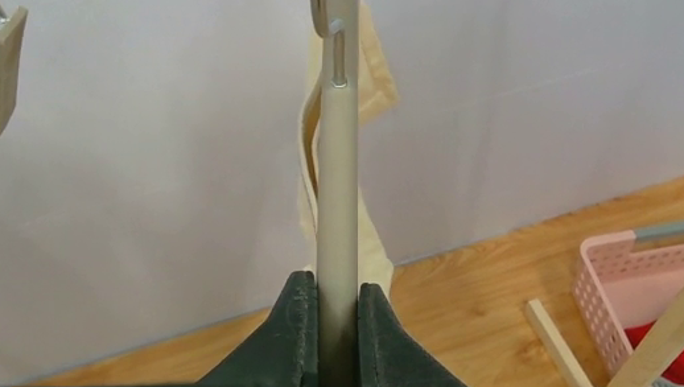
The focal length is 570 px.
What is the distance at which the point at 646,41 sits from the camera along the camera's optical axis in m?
0.532

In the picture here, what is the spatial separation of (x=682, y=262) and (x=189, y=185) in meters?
0.544

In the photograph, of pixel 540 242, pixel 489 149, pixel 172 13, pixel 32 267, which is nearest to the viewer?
pixel 172 13

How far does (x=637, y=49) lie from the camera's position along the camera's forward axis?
0.536 meters

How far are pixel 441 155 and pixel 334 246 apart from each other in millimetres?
446

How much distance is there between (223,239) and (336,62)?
0.431 meters

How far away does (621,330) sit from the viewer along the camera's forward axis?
527mm

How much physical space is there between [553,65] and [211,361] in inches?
18.25

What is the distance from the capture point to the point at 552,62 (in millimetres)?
515

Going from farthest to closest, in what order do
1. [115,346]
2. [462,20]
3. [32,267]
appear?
1. [115,346]
2. [32,267]
3. [462,20]

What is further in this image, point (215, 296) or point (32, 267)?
point (215, 296)

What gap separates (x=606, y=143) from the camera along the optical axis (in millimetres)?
633

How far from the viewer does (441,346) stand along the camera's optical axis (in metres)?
0.616

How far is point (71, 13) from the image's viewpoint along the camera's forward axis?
0.356m

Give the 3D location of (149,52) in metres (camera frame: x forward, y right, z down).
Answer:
(0.390, -0.129, -0.095)

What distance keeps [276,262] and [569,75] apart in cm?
34.4

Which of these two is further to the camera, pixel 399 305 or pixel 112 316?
pixel 399 305

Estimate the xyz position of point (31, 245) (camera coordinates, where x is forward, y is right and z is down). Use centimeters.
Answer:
(48.2, -26.4, 4.4)

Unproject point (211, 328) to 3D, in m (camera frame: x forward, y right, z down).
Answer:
(0.650, -0.149, 0.155)

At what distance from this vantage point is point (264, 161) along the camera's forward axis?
0.495 metres

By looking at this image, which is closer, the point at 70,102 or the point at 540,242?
the point at 70,102

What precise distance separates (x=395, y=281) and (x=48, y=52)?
0.440 m

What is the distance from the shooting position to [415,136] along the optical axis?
1.739 feet
